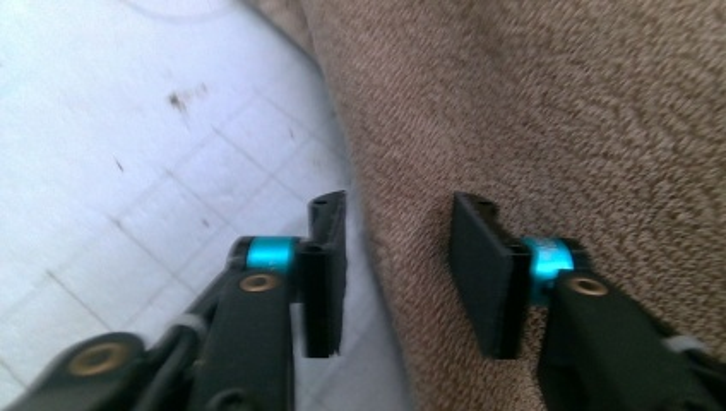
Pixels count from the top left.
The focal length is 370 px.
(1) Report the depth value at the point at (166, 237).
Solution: 10.4 cm
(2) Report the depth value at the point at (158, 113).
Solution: 11.7 cm
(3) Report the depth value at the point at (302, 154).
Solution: 11.9 cm
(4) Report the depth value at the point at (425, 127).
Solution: 10.2 cm
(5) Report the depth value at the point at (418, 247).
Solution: 9.3 cm
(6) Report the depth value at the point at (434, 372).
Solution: 8.3 cm
